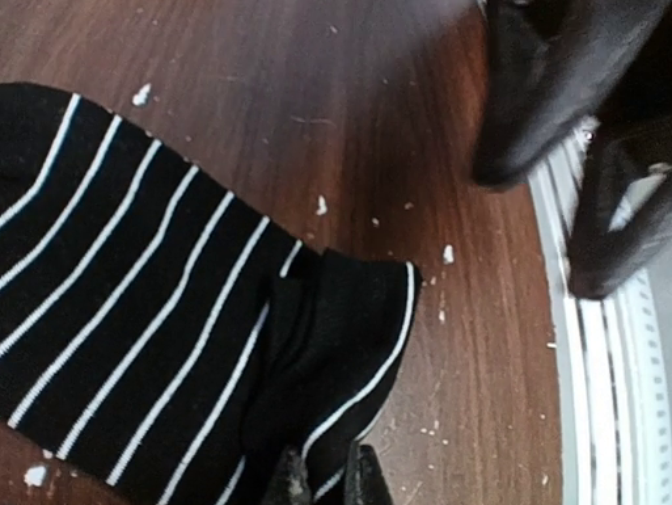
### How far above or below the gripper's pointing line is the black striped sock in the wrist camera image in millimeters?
32 up

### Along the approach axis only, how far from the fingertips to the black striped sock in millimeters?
12

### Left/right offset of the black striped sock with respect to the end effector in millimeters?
43 left

